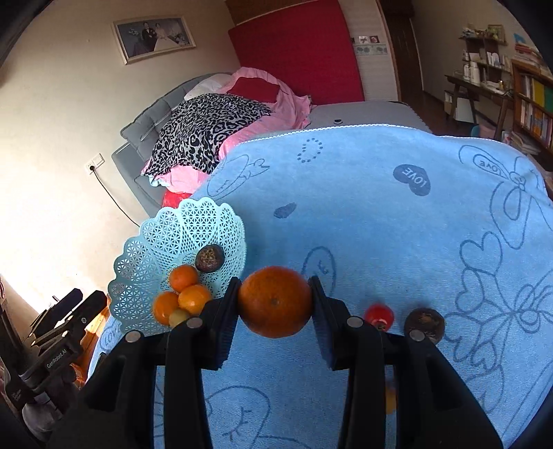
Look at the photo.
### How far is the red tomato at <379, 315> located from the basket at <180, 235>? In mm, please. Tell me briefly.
Close to 295 millimeters.

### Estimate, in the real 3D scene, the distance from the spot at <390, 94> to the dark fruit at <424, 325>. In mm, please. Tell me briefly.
About 3647 millimeters.

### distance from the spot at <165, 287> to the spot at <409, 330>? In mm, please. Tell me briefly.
My estimate is 306 millimeters.

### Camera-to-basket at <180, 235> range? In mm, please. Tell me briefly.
Somewhere near 316 millimeters.

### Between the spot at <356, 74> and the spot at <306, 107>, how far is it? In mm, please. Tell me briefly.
approx 1356 millimeters

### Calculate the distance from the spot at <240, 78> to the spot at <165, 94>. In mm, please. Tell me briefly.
I'd say 758 millimeters.

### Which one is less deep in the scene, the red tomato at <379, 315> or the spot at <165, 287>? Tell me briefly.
The red tomato at <379, 315> is nearer.

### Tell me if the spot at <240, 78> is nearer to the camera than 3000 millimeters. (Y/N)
Y.

